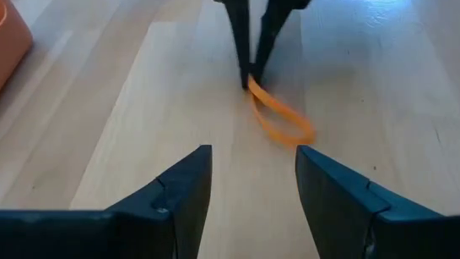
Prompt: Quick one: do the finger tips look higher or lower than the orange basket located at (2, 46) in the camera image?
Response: Lower.

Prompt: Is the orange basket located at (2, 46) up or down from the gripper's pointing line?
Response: Up.

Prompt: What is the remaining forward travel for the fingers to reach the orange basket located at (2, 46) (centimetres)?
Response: Roughly 12.7 cm.

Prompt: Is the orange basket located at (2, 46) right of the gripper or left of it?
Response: Left.

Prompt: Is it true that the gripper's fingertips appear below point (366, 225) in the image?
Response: No.

